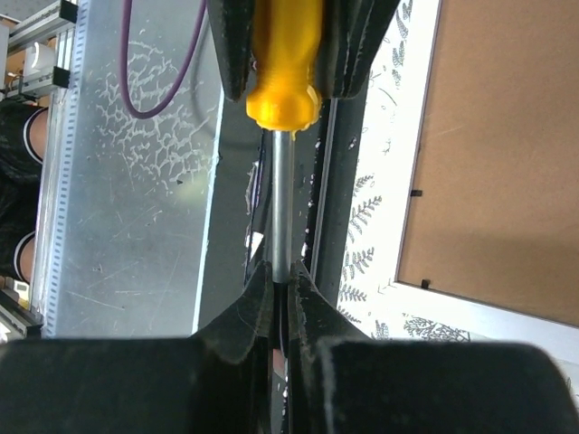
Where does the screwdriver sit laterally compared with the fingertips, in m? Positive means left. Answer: -0.001
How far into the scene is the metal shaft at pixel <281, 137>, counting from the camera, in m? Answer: 0.092
